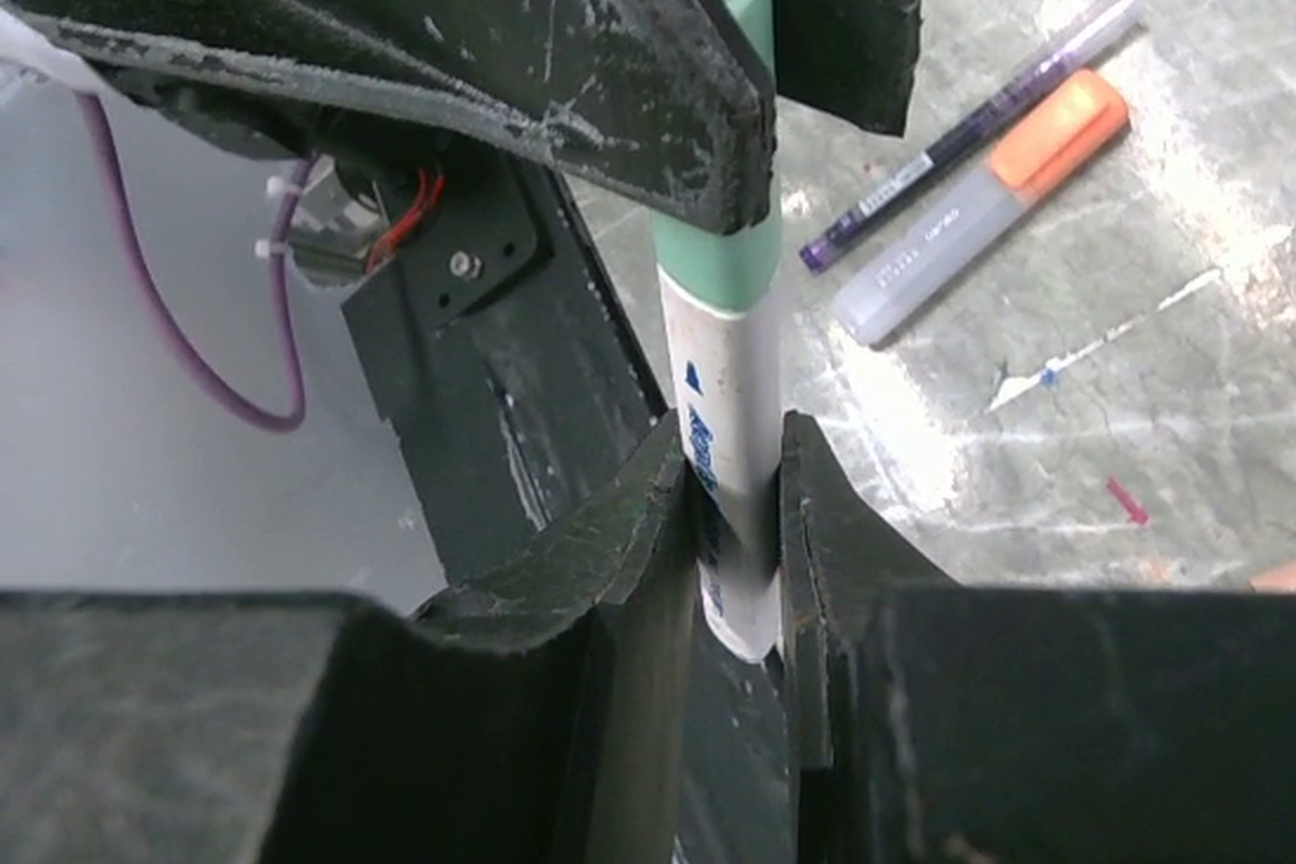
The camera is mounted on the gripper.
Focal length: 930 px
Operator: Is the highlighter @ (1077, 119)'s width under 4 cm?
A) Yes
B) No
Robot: A) Yes
